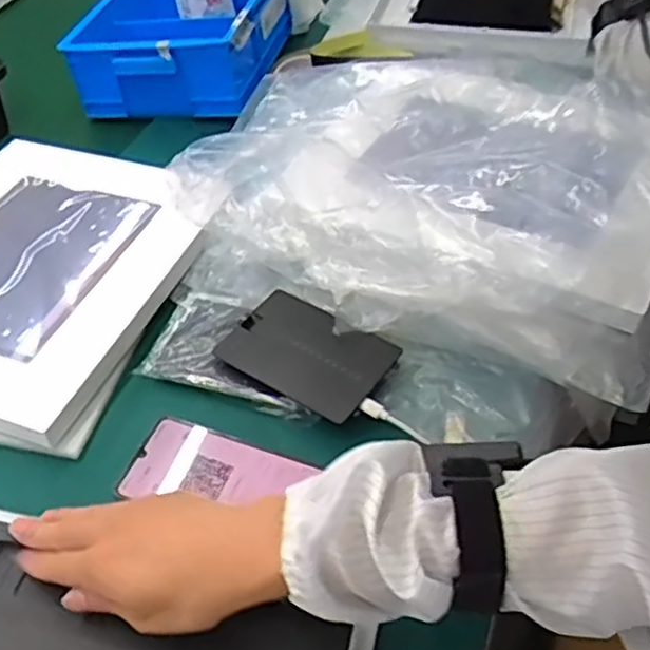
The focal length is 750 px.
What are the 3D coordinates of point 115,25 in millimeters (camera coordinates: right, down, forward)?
(-233, -331, 829)

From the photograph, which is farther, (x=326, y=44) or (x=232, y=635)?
(x=326, y=44)

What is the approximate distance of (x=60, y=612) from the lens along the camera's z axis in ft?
1.316

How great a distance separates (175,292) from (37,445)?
0.174 meters

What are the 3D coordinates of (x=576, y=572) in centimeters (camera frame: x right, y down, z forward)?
(11.0, 10.9, 32.9)

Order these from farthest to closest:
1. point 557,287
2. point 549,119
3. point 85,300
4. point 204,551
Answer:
point 549,119, point 85,300, point 557,287, point 204,551

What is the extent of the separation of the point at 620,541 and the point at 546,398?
0.214 m

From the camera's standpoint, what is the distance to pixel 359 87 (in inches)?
27.76

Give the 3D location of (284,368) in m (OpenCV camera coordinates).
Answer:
(-0.029, 0.031, 0.531)

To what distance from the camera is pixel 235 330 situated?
1.855 ft

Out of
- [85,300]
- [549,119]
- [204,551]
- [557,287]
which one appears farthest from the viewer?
[549,119]

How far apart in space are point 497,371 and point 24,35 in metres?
1.146

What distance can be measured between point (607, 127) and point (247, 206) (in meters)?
0.296

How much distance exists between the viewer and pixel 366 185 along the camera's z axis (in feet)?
1.881

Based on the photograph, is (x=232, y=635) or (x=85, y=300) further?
(x=85, y=300)

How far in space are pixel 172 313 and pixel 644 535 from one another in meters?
0.391

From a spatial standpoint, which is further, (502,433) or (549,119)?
(549,119)

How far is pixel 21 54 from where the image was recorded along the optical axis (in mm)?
1344

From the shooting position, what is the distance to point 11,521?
1.476ft

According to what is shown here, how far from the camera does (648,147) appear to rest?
0.590 m

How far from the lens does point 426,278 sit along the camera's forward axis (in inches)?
20.87

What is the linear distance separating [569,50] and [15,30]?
0.980 m

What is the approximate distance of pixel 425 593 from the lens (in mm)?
333
